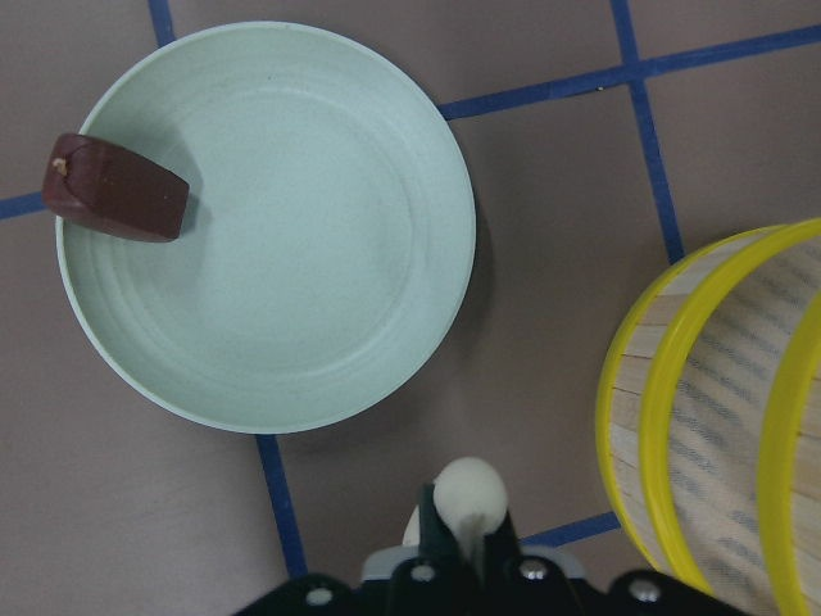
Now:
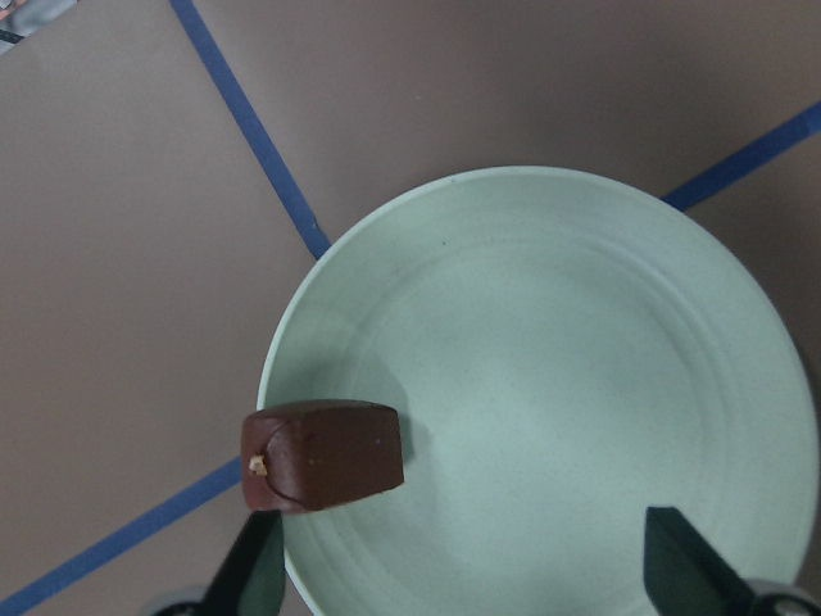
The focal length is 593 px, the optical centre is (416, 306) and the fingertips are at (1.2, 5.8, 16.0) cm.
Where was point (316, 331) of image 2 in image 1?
[143, 107]
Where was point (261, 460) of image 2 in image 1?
[64, 162]
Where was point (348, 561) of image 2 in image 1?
[115, 291]
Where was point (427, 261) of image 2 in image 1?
[252, 86]
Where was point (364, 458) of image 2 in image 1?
[150, 202]
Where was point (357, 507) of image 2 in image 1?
[135, 253]
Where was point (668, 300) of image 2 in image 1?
[415, 175]
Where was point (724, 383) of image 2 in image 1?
[431, 242]
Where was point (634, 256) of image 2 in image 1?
[403, 136]
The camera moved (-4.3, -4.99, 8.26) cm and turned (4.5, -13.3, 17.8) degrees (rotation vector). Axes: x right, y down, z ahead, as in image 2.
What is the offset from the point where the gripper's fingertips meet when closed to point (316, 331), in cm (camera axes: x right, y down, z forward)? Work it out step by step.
Match in image 1: (143, 107)
Lens distortion: small
Without the rotation = (143, 107) rotated by (-4.5, 13.3, -17.8) degrees = (262, 234)
Shift in y = 234 - 331 = -97 px
Pixels from centre = 234 - 306 = -72 px
Depth = (focal length * move down - pixels from centre * move ahead) / shift = (593 * (-4.99) - (-72) * 8.26) / (-97) = (-2959.07 - (-594.72)) / (-97) = -2364.35 / (-97) = 24.4 cm
Right of the camera = (x - centre x) * depth / focal length = (316 - 416) * 24.4 / 593 = -4.1 cm
Down from the camera = (y - centre y) * depth / focal length = (331 - 306) * 24.4 / 593 = 1.0 cm
Offset = (right, down, depth) - fingertips = (-4.1, 1.0, 24.4) - (1.2, 5.8, 16.0) = (-5.3, -4.8, 8.4) cm
Is that point where the fingertips would close? no
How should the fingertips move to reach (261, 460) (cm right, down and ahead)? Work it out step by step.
Match in image 1: (64, 162)
Lens distortion: small
Without the rotation = (64, 162) rotated by (-4.5, 13.3, -17.8) degrees = (214, 304)
Shift in y = 304 - 460 = -156 px
Pixels from centre = 304 - 306 = -2 px
Depth = (focal length * move down - pixels from centre * move ahead) / shift = (593 * (-4.99) - (-2) * 8.26) / (-156) = (-2959.07 - (-16.52)) / (-156) = -2942.55 / (-156) = 18.9 cm
Right of the camera = (x - centre x) * depth / focal length = (261 - 416) * 18.9 / 593 = -4.9 cm
Down from the camera = (y - centre y) * depth / focal length = (460 - 306) * 18.9 / 593 = 4.9 cm
Offset = (right, down, depth) - fingertips = (-4.9, 4.9, 18.9) - (1.2, 5.8, 16.0) = (-6.1, -0.9, 2.9) cm
Is that point where the fingertips would close? no
